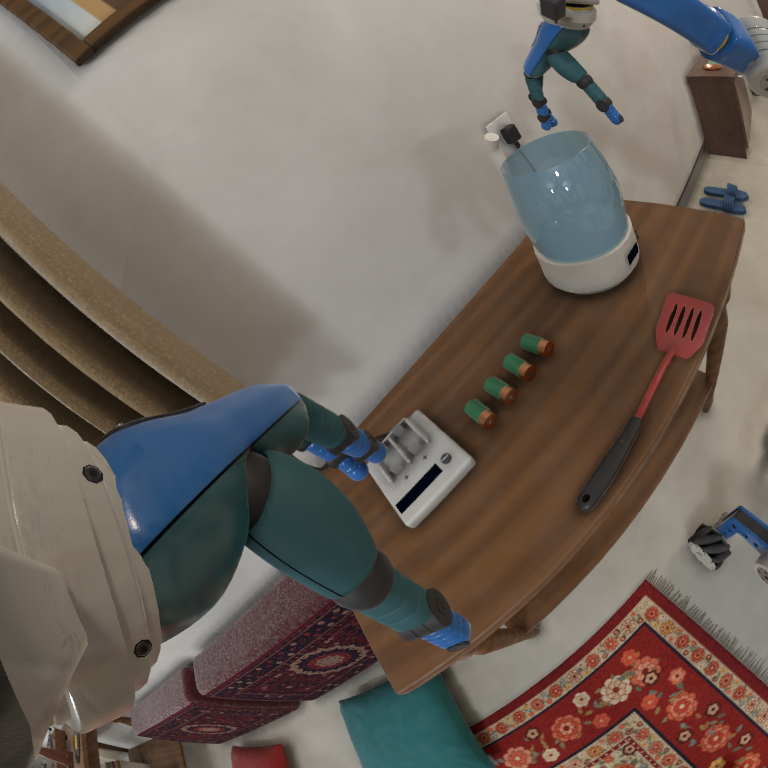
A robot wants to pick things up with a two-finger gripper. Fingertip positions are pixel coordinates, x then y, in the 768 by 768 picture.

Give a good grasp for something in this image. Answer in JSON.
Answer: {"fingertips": [[492, 406], [511, 382]]}

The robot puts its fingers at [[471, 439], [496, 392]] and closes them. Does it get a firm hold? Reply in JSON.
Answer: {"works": false, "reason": "blocked"}

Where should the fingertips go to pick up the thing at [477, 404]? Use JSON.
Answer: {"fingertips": [[472, 428], [493, 405]]}

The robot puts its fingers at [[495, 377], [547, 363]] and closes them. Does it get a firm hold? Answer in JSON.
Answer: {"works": false, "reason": "blocked"}

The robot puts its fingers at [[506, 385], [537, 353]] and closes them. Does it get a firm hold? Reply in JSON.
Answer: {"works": false, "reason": "blocked"}

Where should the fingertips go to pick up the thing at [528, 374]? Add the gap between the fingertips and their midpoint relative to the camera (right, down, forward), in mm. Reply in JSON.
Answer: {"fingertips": [[511, 382], [529, 360]], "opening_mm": 44, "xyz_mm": [202, -19, 477]}

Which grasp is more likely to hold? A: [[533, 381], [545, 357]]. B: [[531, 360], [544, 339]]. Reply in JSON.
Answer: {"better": "B", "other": "finger_hits_object"}

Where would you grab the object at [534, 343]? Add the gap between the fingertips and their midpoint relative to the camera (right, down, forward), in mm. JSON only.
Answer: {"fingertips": [[518, 340], [555, 362]], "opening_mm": 84, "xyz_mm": [229, -50, 478]}

